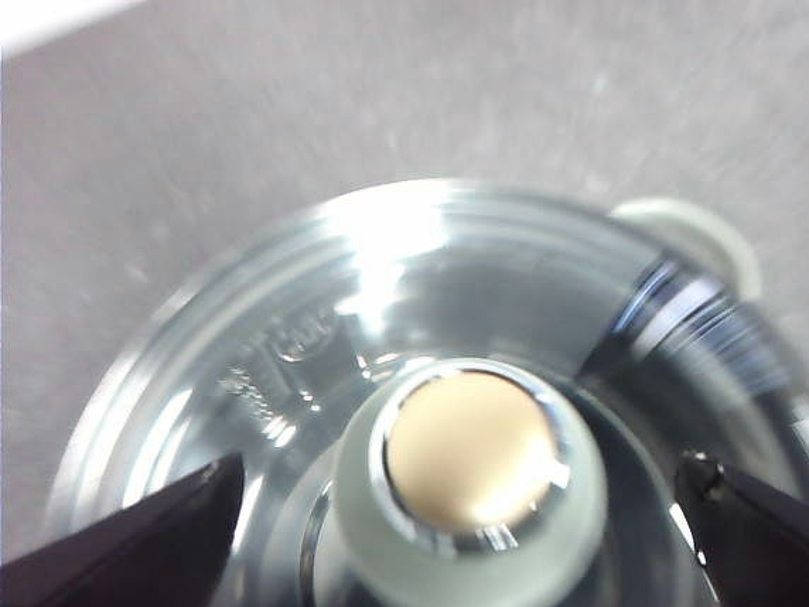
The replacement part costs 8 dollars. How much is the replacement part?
8 dollars

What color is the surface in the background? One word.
Gray

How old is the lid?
The photo doesn't show how old the lid is.

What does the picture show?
A close-up of a shiny pot lid with a pale round knob, between two dark gripper fingers, over a gray surface.

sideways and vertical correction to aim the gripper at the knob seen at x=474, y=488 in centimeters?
0.3 to the right, 1.1 down

